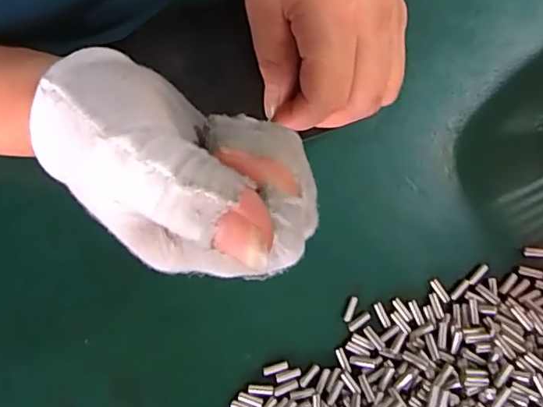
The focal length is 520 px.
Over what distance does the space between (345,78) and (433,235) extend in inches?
4.29

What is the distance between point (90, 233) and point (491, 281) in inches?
8.73

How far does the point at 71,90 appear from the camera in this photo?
0.562 feet

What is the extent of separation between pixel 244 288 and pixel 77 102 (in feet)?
0.52

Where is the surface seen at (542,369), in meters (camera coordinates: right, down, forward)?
(0.133, 0.081, 0.283)

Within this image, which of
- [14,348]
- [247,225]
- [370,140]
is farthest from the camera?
[370,140]

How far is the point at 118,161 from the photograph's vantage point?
0.505 feet

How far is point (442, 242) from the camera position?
310mm

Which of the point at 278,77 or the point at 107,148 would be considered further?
the point at 278,77

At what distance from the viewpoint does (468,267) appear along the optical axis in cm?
30.6

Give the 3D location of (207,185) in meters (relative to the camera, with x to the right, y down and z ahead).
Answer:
(-0.018, -0.005, 0.146)

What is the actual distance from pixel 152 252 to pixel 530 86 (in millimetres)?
269

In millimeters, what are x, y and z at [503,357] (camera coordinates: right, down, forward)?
(115, 76, 285)

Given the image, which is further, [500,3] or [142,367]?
[500,3]

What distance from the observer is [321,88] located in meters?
0.26

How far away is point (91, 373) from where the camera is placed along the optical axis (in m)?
0.28

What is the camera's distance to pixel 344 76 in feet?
0.84

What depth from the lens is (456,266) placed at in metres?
0.31

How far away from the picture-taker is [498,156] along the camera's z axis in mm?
332

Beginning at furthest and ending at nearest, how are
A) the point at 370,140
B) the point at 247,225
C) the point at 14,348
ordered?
the point at 370,140 → the point at 14,348 → the point at 247,225

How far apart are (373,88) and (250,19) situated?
7.4 cm

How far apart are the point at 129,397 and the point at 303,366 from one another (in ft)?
0.31

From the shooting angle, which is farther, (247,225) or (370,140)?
(370,140)
